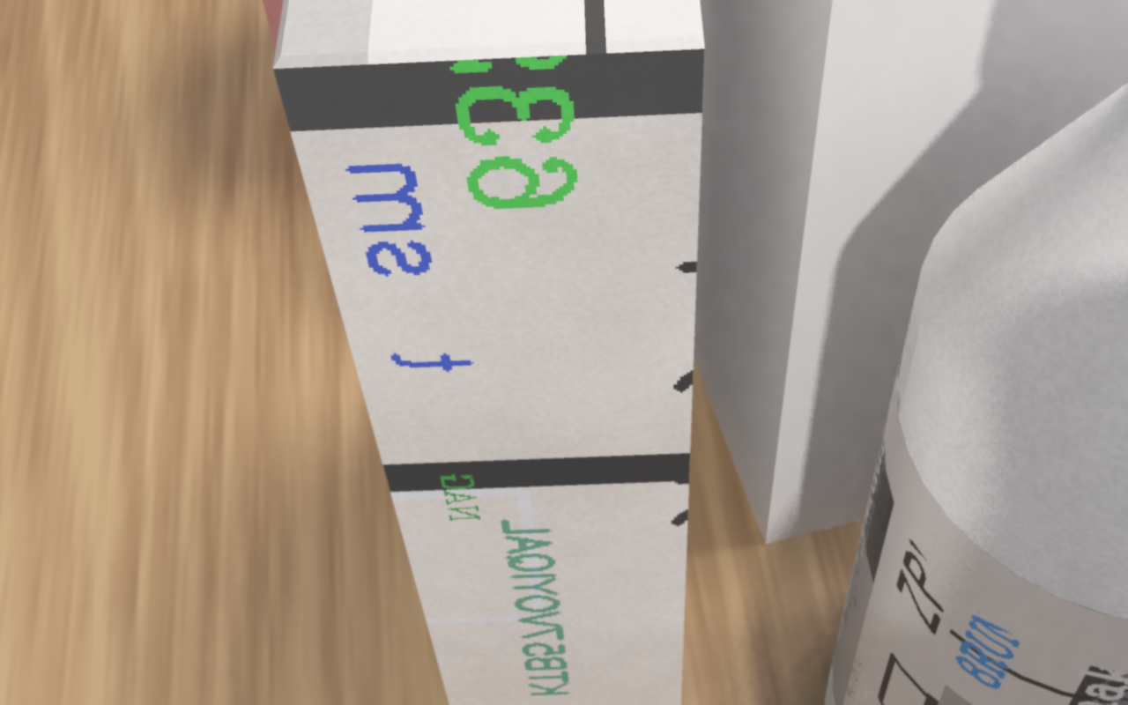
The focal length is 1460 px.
Question: Point (1069, 679) is less than 41 cm from camera, true? Answer yes or no.
Answer: yes

Question: Point (887, 212) is less than 10 cm from camera, true? Answer yes or no.
Answer: no

Question: Point (473, 570) is less than 8.7 cm from camera, true? Answer yes or no.
Answer: no

Question: Point (840, 194) is less than 53 cm from camera, true? Answer yes or no.
Answer: yes

Question: Point (989, 246) is less than 30 cm from camera, true? Answer yes or no.
Answer: yes

Question: Point (631, 308) is less than 7 cm from camera, true? Answer yes or no.
Answer: no

